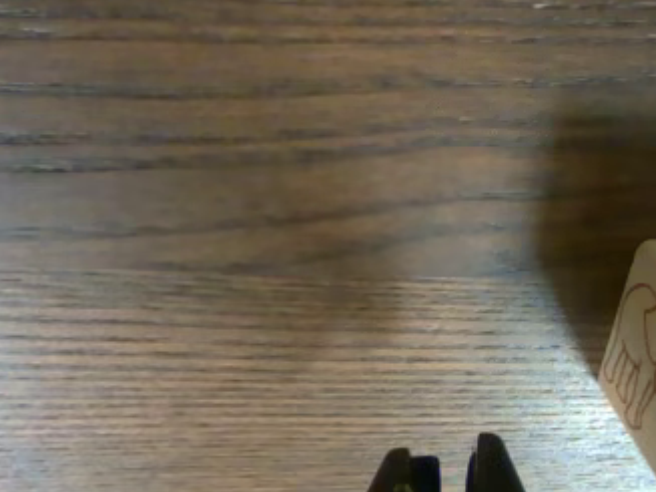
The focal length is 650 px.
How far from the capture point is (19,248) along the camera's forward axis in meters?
0.101

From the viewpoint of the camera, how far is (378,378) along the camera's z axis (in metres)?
0.112

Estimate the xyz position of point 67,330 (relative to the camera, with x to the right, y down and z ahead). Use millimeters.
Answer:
(-39, 13, 107)

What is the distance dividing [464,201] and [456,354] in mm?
28

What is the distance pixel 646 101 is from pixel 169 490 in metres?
0.104

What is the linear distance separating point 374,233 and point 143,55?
4.0 cm

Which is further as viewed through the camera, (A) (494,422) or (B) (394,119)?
(A) (494,422)

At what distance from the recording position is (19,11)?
0.088 m

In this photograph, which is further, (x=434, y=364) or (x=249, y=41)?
(x=434, y=364)

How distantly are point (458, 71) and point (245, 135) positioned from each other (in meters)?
0.031

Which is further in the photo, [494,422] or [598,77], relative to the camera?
[494,422]

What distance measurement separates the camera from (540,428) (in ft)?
0.384

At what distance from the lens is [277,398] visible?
0.370ft

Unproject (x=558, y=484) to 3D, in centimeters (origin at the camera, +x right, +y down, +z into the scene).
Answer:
(4.6, 4.7, 12.3)

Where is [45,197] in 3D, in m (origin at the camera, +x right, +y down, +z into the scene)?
(-0.039, -0.007, 0.098)

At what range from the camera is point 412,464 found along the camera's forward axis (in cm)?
8.9

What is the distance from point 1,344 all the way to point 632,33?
10.5cm

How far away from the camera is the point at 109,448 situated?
116 mm

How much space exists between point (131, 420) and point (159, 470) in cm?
1.2

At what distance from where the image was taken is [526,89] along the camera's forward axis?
9.1 centimetres

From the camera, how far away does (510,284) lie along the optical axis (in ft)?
0.342
